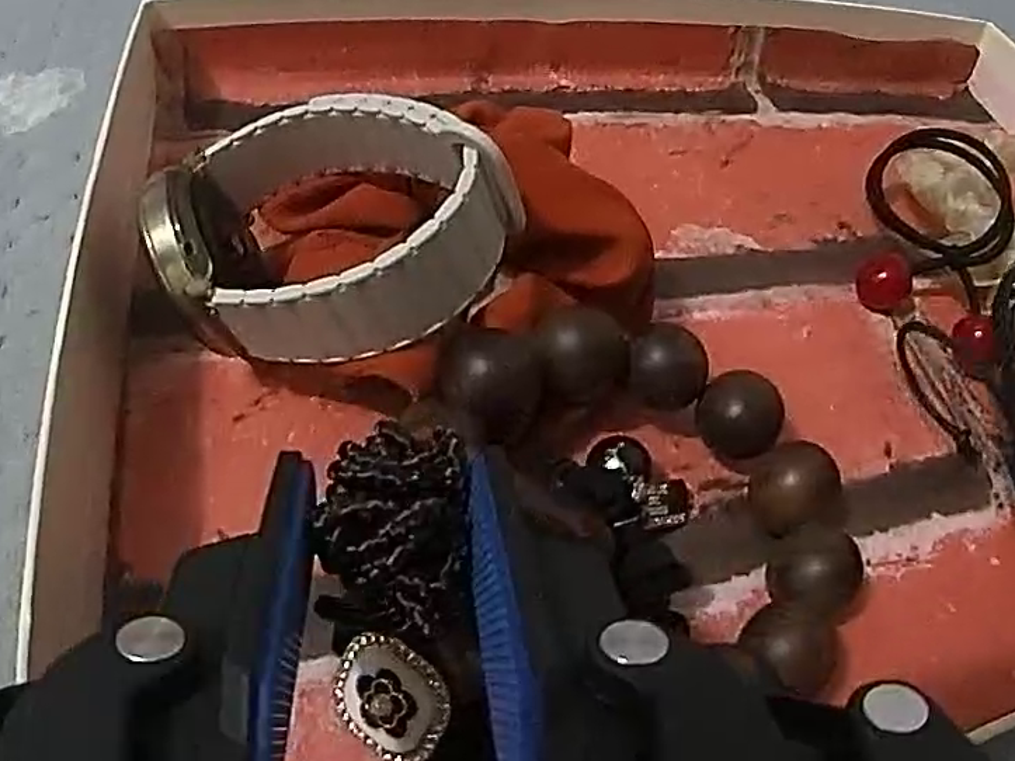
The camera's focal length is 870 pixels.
Q1. Is the watch wider than what fits between fingers that open to 0.1 m?
A1. No

Q2. Right or left: which way would the watch need to move to be horizontally centred in the frame?
A2. Right

